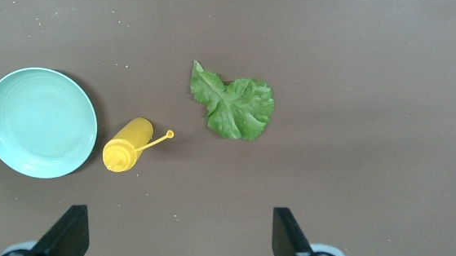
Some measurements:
<question>Which is horizontally closer to the image's right edge, the yellow squeeze bottle at (x=123, y=149) or the green lettuce leaf at (x=241, y=106)?</question>
<answer>the green lettuce leaf</answer>
<question>Held up as a printed transparency and seen from its printed side, which side of the green lettuce leaf at (x=241, y=106) would the yellow squeeze bottle at (x=123, y=149) be on, left or right?</question>
<answer>left</answer>
<question>In a top-to-bottom list of what's in the photo, would the green lettuce leaf at (x=241, y=106) be placed after the yellow squeeze bottle at (x=123, y=149)?</question>
<answer>no</answer>
